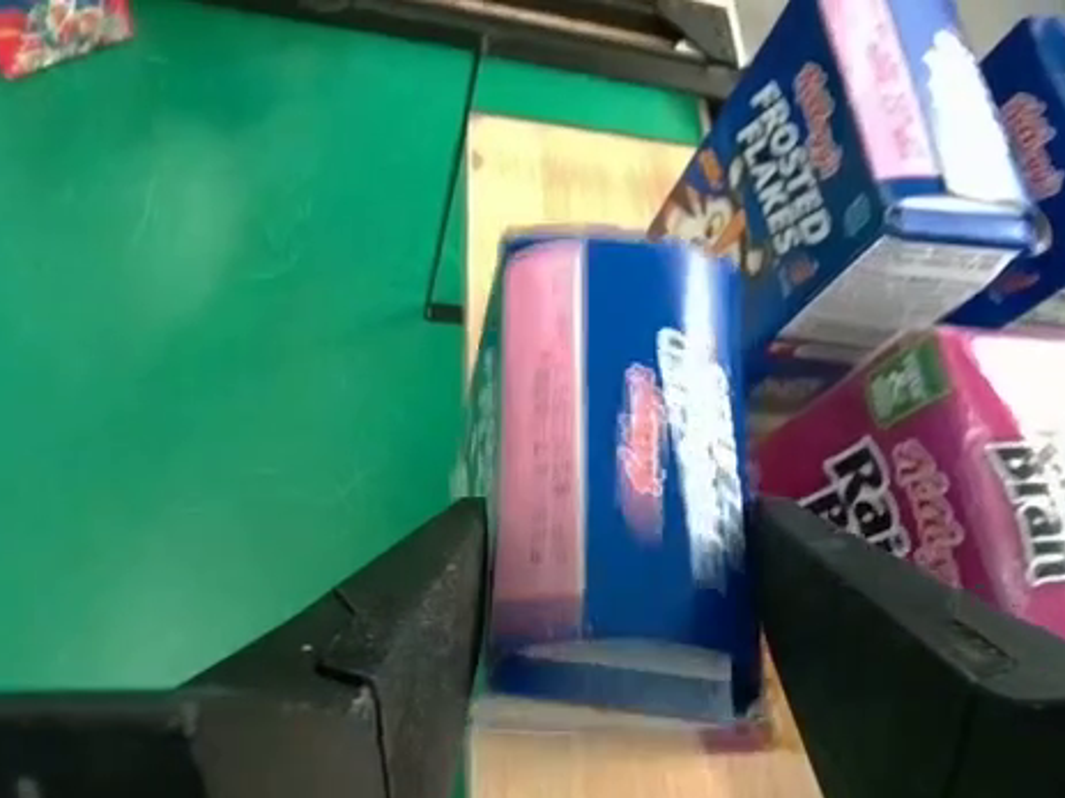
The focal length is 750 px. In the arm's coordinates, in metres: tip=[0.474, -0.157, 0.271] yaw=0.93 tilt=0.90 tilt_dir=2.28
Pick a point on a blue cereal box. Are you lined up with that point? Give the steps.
Blue cereal box: at (613, 472)
Spot straight below the gripper: (638, 537)
Error right in the picture ≈ -0.007 m
Error up in the picture ≈ 0.005 m
Picture right, in the arm's axes = (cos(yaw), sin(yaw)) = (cos(0.93), sin(0.93)) = (0.598, 0.802)
Picture up, in the arm's axes = (-sin(yaw), cos(yaw)) = (-0.802, 0.598)
Move = error right * picture right + error up * picture up = -0.007 * (0.598, 0.802) + 0.005 * (-0.802, 0.598) = (-0.008, -0.003) m
Goal = tip + move = (0.474, -0.157) + (-0.008, -0.003) = (0.466, -0.160) m
Distance to move = sqrt((-0.008)^2 + (-0.003)^2) = 0.009 m
Lined up (within 0.02 m)? 0.009 < 0.02, so yes
